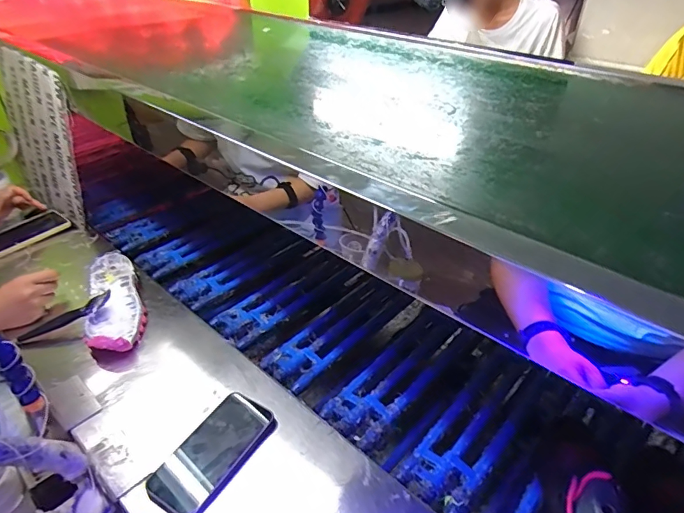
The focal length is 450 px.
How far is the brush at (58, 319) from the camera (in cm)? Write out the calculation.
Edge pixels: (16, 343), (110, 295)
Actual span across the line of sight ≈ 17.5 cm
Apparent span = √((110 - 16)² + (343 - 295)²) = 106 px
Distance = focal length · actual span / apparent span = 450 · 17.5 / 106 = 74.3 cm
